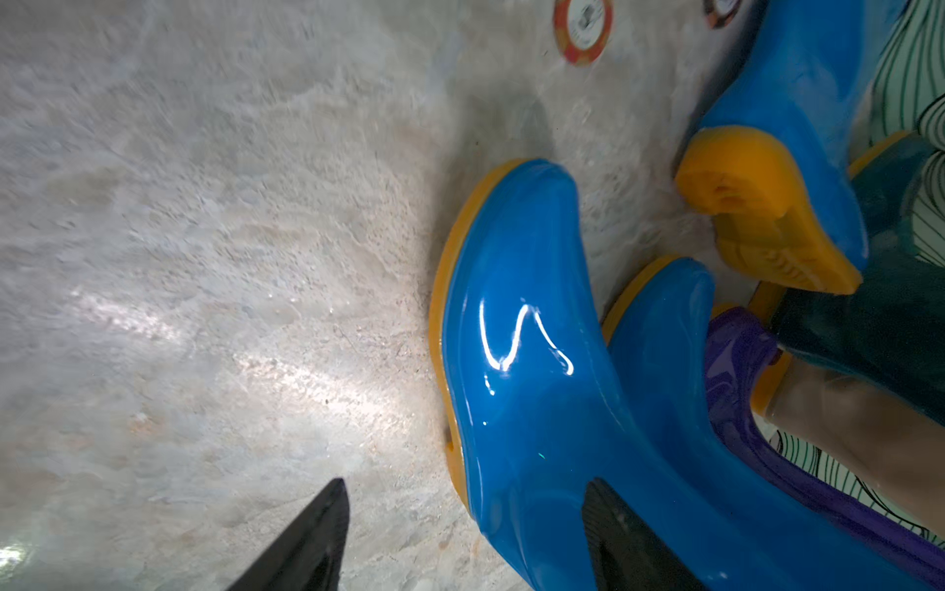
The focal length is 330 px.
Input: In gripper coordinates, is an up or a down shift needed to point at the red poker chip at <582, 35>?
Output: up
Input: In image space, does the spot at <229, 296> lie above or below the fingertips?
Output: above
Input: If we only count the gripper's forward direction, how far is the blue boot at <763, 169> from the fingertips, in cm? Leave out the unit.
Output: 15.9
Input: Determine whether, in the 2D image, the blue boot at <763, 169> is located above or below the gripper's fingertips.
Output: above
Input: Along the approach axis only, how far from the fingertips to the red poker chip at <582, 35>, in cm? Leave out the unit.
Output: 16.3
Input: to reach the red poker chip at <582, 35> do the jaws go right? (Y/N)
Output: Y
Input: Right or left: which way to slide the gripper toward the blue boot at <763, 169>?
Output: right
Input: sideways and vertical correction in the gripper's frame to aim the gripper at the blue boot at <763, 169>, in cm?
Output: 18.7 right, 6.4 up
